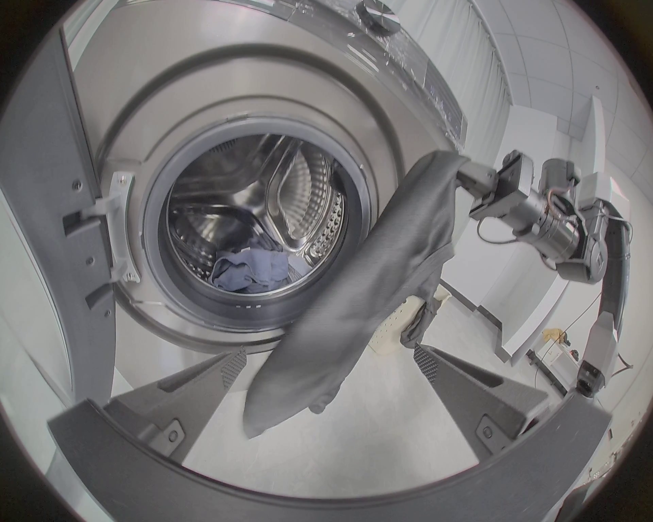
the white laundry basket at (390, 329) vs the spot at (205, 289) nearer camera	The spot at (205, 289)
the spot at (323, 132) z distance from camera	169 millimetres
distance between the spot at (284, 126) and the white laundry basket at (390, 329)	738 millimetres
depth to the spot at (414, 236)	145 millimetres
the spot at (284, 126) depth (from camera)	148 millimetres
